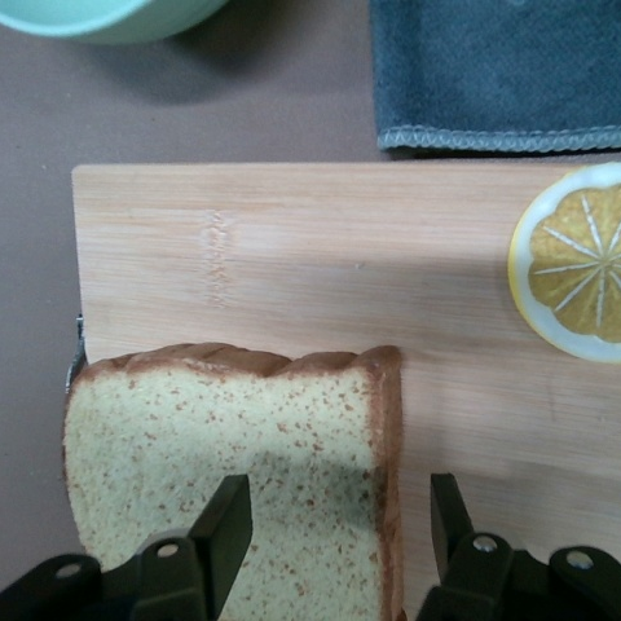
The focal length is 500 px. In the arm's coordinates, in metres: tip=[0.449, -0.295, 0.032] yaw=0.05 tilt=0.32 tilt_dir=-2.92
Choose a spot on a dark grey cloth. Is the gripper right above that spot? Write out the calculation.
Dark grey cloth: pixel (478, 74)
Spot straight below the gripper: (347, 484)
Error right in the image: about 0.038 m
Error up in the image: about 0.134 m
Image right, in the arm's axes = (cos(yaw), sin(yaw)) = (cos(0.05), sin(0.05)) = (0.999, 0.050)
Image up, in the arm's axes = (-sin(yaw), cos(yaw)) = (-0.050, 0.999)
Move = error right * image right + error up * image up = 0.038 * (0.999, 0.050) + 0.134 * (-0.050, 0.999) = (0.031, 0.136) m
Target = tip + move = (0.449, -0.295) + (0.031, 0.136) = (0.480, -0.159) m
Distance to move = sqrt(0.031^2 + 0.136^2) = 0.139 m
Lined up (within 0.02 m)? 0.139 >= 0.02, so no
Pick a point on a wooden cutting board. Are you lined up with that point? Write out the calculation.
Wooden cutting board: pixel (290, 259)
Spot straight below the gripper: (347, 484)
Error right in the image: about -0.027 m
Error up in the image: about 0.074 m
Image right, in the arm's axes = (cos(yaw), sin(yaw)) = (cos(0.05), sin(0.05)) = (0.999, 0.050)
Image up, in the arm's axes = (-sin(yaw), cos(yaw)) = (-0.050, 0.999)
Move = error right * image right + error up * image up = -0.027 * (0.999, 0.050) + 0.074 * (-0.050, 0.999) = (-0.031, 0.073) m
Target = tip + move = (0.449, -0.295) + (-0.031, 0.073) = (0.418, -0.222) m
Distance to move = sqrt((-0.031)^2 + 0.073^2) = 0.079 m
Lined up (within 0.02 m)? 0.079 >= 0.02, so no
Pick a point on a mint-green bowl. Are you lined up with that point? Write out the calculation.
Mint-green bowl: pixel (80, 26)
Spot straight below the gripper: (347, 484)
Error right in the image: about -0.068 m
Error up in the image: about 0.144 m
Image right, in the arm's axes = (cos(yaw), sin(yaw)) = (cos(0.05), sin(0.05)) = (0.999, 0.050)
Image up, in the arm's axes = (-sin(yaw), cos(yaw)) = (-0.050, 0.999)
Move = error right * image right + error up * image up = -0.068 * (0.999, 0.050) + 0.144 * (-0.050, 0.999) = (-0.075, 0.140) m
Target = tip + move = (0.449, -0.295) + (-0.075, 0.140) = (0.374, -0.155) m
Distance to move = sqrt((-0.075)^2 + 0.140^2) = 0.159 m
Lined up (within 0.02 m)? 0.159 >= 0.02, so no
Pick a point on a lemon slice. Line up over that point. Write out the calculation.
Lemon slice: pixel (619, 258)
Spot straight below the gripper: (347, 484)
Error right in the image: about 0.081 m
Error up in the image: about 0.076 m
Image right, in the arm's axes = (cos(yaw), sin(yaw)) = (cos(0.05), sin(0.05)) = (0.999, 0.050)
Image up, in the arm's axes = (-sin(yaw), cos(yaw)) = (-0.050, 0.999)
Move = error right * image right + error up * image up = 0.081 * (0.999, 0.050) + 0.076 * (-0.050, 0.999) = (0.077, 0.080) m
Target = tip + move = (0.449, -0.295) + (0.077, 0.080) = (0.526, -0.215) m
Distance to move = sqrt(0.077^2 + 0.080^2) = 0.111 m
Already lined up (within 0.02 m)? 0.111 >= 0.02, so no
